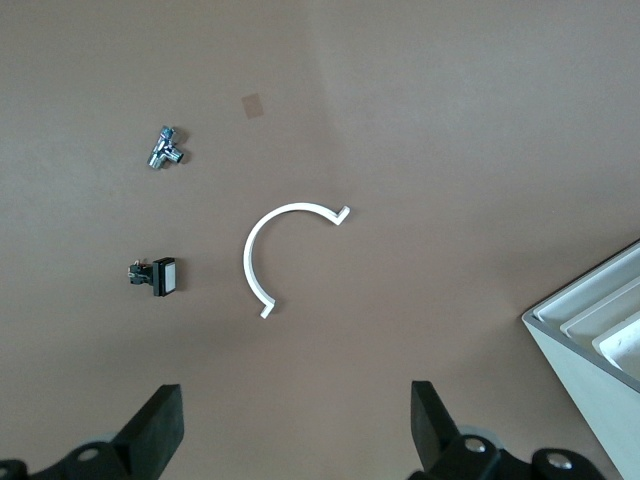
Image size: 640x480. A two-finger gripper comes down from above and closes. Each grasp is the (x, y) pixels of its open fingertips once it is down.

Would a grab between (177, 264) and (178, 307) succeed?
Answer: No

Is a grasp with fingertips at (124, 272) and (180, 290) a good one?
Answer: Yes

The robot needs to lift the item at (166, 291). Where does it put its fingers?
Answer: [[159, 249], [161, 298]]

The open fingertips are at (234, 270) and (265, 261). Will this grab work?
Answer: Yes

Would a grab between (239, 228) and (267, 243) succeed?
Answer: Yes

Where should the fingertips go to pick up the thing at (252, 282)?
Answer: [[251, 219], [267, 232]]

